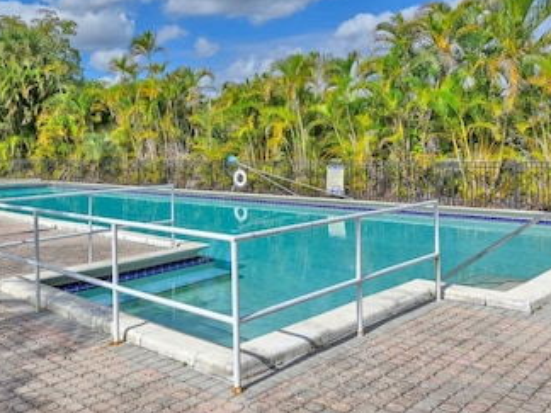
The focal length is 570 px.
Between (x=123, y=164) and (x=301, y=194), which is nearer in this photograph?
(x=301, y=194)

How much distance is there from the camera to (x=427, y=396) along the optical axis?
386 centimetres

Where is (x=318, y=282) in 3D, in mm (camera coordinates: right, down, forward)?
(566, 1043, 8457)

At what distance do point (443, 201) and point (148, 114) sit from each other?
35.0 feet

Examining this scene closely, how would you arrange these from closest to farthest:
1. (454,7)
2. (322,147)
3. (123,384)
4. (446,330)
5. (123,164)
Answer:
(123,384) < (446,330) < (454,7) < (322,147) < (123,164)

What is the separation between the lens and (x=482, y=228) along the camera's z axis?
12981 mm

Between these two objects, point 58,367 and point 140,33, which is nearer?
point 58,367

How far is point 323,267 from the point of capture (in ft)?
30.6

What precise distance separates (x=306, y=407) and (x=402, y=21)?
45.6ft

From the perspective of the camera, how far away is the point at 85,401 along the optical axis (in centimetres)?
356

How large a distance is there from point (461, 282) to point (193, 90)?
14.0 metres

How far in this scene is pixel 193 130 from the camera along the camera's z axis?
68.1 ft

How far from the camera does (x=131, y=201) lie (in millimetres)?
18151

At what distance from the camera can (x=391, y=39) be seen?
15.8 meters

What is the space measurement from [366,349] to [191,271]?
418cm

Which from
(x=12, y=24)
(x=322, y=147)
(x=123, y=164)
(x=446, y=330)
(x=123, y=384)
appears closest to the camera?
(x=123, y=384)

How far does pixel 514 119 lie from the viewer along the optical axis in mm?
14311

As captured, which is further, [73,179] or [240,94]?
[73,179]

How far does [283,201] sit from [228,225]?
257cm

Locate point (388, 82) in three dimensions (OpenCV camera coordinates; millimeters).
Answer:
(2906, -3293, 15216)

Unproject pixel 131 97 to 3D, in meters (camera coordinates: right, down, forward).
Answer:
(-5.24, -3.97, 19.96)

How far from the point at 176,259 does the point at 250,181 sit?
30.6ft

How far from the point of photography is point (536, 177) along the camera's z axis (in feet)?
44.8
